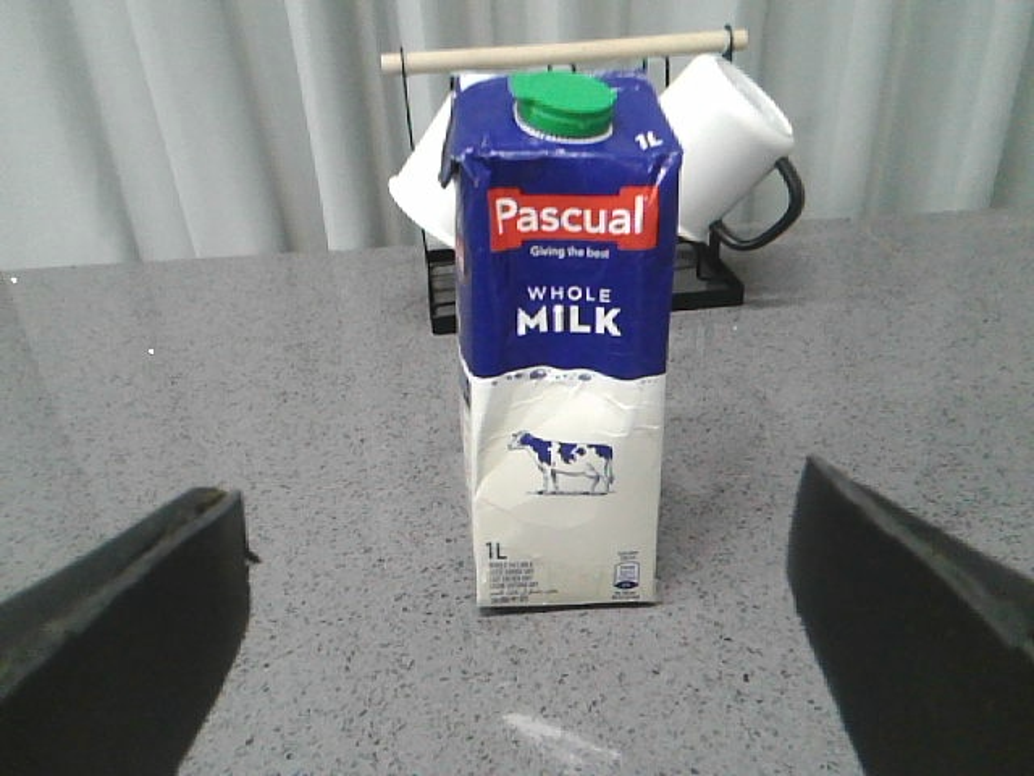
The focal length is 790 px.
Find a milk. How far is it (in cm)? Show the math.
Pixel: (566, 219)
Endpoints: (458, 343), (667, 337)
Apparent size = √((667 - 458)² + (343 - 337)²) = 209 px
Real size ≈ 7.2 cm
Depth = focal length × real size / apparent size = 790 × 7.2 / 209 = 27.2 cm
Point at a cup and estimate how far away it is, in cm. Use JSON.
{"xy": [734, 133], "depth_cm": 48.3}
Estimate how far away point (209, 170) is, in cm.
67.2
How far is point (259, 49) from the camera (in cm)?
65.1
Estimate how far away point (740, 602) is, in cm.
33.2
